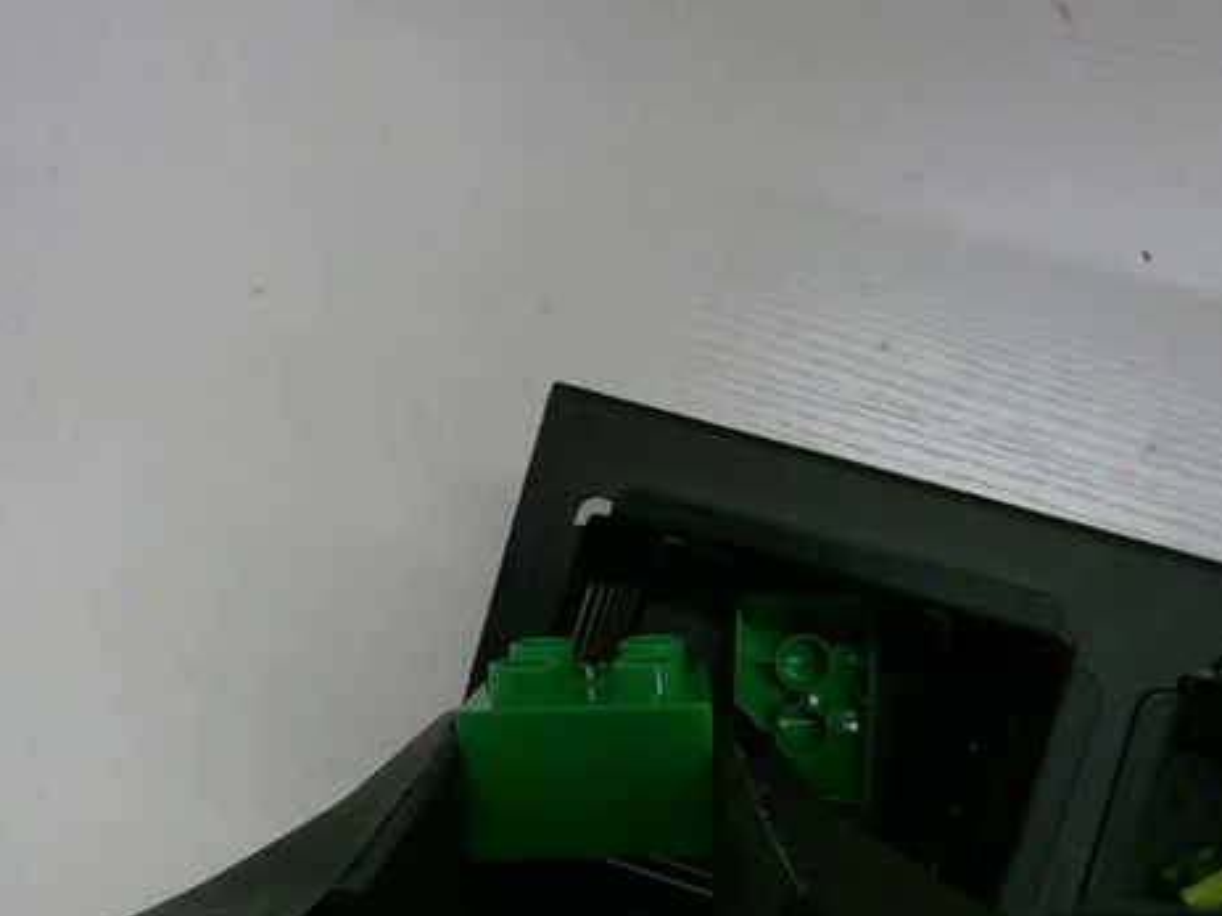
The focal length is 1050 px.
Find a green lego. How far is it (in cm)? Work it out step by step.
Location: (584, 727)
Edge pixels: (460, 747), (711, 747)
Size in the image = 711 - 460 = 251 px
Physical size: about 3.1 cm
Distance = focal length * physical size / size in the image = 1050 * 3.1 / 251 = 13.0 cm
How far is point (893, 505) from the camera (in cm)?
15.5
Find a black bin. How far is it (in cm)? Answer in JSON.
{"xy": [840, 523], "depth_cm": 15.6}
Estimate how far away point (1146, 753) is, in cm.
15.0
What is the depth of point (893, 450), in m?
0.281
